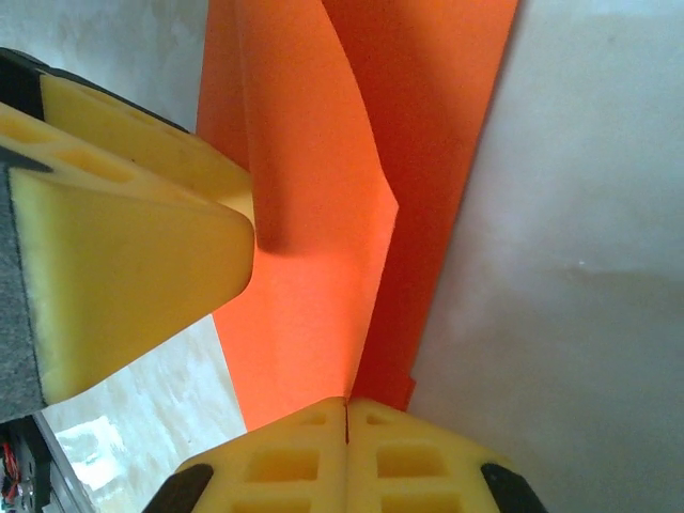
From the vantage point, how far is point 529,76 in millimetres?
71

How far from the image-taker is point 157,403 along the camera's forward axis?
18.0 centimetres

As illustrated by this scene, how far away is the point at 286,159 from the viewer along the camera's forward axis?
4.02 inches

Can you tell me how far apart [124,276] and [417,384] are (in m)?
0.063

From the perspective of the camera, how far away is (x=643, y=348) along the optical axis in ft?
0.213

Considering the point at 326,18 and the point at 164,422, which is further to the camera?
the point at 164,422

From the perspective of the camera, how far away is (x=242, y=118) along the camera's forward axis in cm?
11.9

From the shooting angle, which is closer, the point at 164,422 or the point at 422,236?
the point at 422,236

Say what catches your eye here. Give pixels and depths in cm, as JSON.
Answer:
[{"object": "paper plane", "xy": [322, 268], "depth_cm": 10.2}]

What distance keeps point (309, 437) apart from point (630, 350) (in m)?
0.054

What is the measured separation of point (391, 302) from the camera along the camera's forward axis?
0.300ft

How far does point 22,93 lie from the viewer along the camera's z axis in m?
0.103

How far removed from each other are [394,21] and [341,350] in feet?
0.237

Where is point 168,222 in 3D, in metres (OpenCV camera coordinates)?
(-0.027, -0.006, 0.065)

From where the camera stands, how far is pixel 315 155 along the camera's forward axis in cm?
9.8

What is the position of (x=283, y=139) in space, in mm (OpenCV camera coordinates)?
(-14, -29, 101)

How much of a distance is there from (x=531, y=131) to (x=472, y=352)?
4.3 centimetres

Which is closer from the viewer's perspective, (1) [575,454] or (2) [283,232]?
(1) [575,454]
